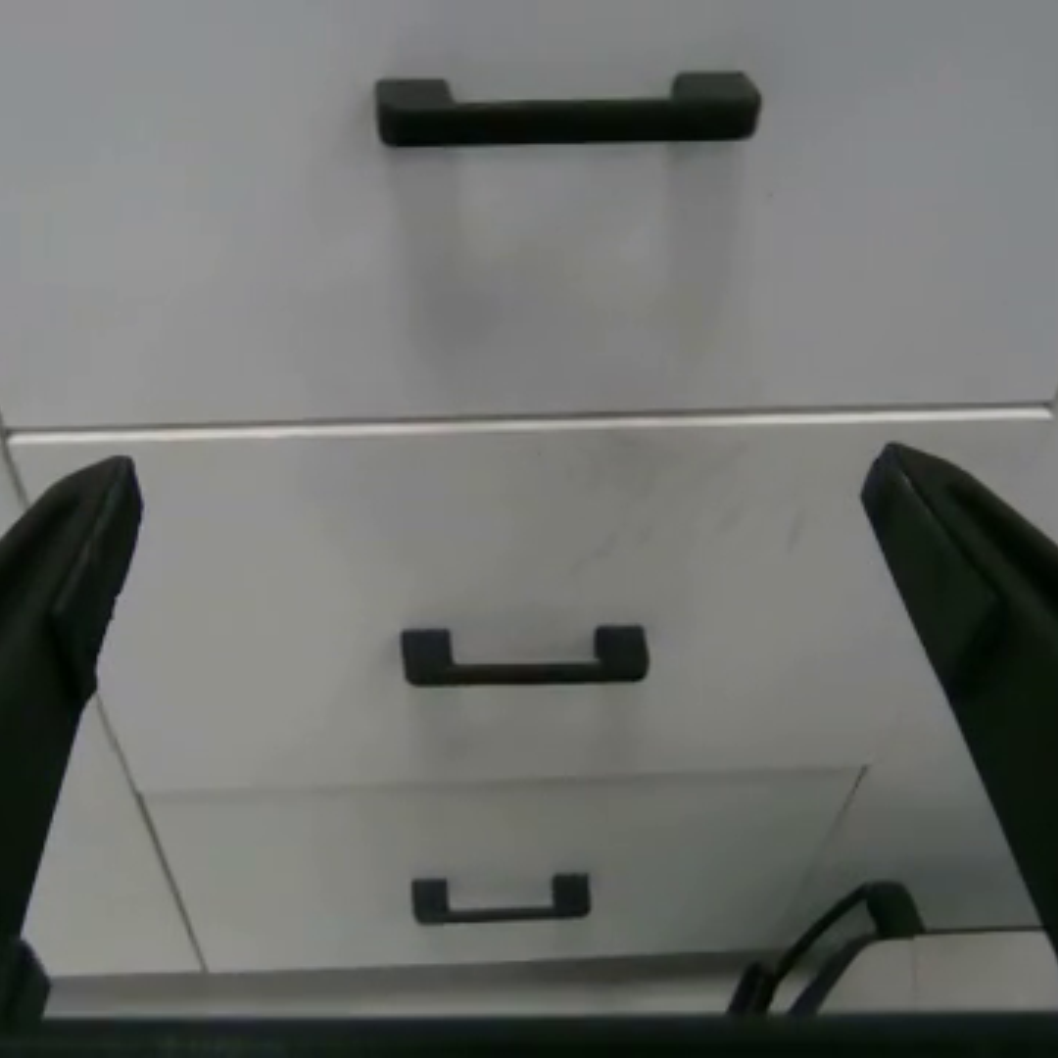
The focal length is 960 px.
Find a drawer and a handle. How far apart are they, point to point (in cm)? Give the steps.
Drawer: pixel (224, 265), depth ≈ 25.4 cm
Handle: pixel (709, 113), depth ≈ 23.3 cm
Offset across the image ≈ 12.8 cm
Depth offset = 25.4 - 23.3 = 2.1 cm
Total distance = sqrt(offset across the image^2 + depth offset^2) = sqrt(12.8^2 + 2.1^2) = 13.0 cm
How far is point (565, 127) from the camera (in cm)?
23.4
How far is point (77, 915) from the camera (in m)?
0.499
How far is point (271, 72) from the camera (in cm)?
22.4
